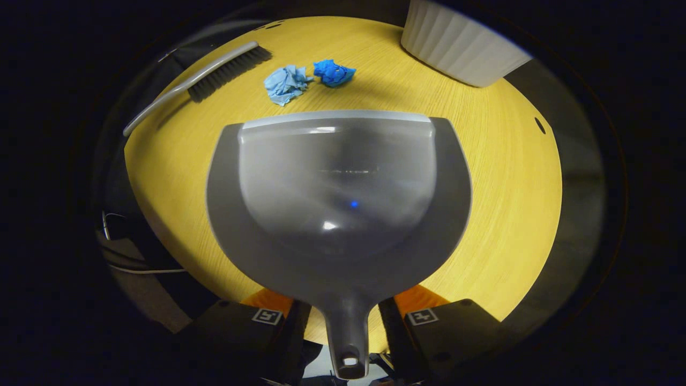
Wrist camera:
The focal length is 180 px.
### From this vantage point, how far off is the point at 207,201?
9.8 centimetres.

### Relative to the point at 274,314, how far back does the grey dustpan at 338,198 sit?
7.5 centimetres.

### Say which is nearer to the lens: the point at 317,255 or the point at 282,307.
The point at 282,307.

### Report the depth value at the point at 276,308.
7.5 centimetres.

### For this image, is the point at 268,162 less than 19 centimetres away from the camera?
Yes.

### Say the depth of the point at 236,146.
13.1 centimetres.

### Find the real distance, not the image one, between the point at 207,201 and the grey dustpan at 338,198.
10.5 centimetres.

